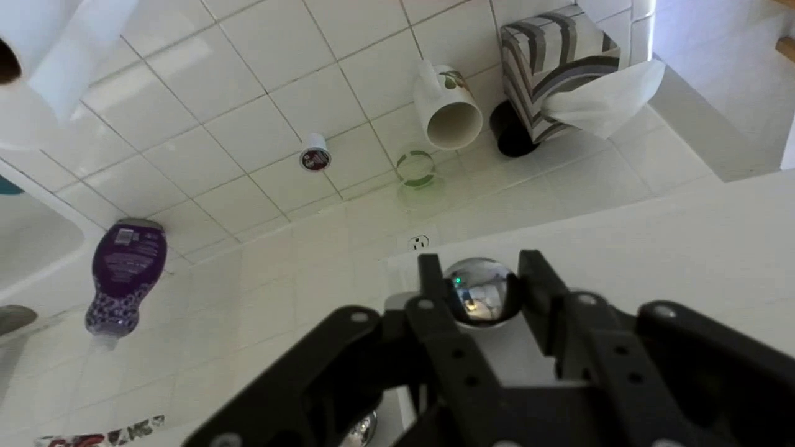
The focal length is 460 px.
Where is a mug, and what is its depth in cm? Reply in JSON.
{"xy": [448, 110], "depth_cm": 65.2}
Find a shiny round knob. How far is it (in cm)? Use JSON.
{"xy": [481, 308], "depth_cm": 16.0}
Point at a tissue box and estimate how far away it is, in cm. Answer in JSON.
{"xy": [561, 53], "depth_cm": 56.1}
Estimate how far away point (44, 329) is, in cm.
96.7
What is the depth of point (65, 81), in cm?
35.0
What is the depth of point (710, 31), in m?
1.79
